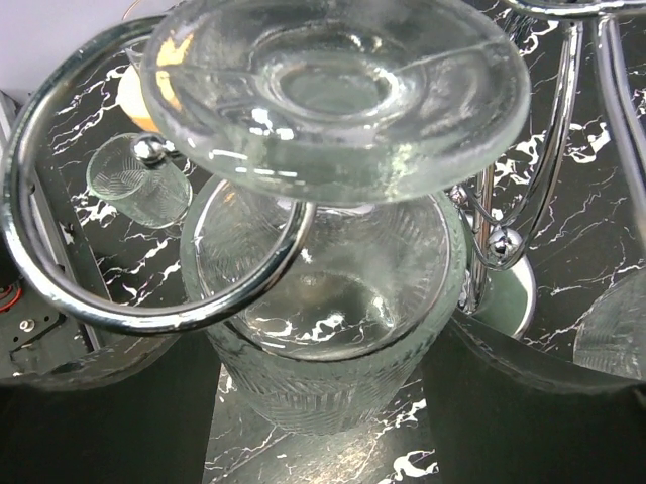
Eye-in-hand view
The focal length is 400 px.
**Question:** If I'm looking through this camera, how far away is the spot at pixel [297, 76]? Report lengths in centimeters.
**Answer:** Estimated at 7 cm.

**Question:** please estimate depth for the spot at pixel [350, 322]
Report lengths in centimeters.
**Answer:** Roughly 9 cm from the viewpoint.

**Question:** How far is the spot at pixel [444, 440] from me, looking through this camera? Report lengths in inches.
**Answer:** 4 in.

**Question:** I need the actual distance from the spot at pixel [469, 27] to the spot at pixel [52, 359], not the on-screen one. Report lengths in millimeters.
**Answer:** Roughly 502 mm in a straight line.

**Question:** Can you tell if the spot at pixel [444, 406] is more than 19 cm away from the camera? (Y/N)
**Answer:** N.

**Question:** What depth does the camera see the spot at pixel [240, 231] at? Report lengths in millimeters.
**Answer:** 95 mm from the camera.

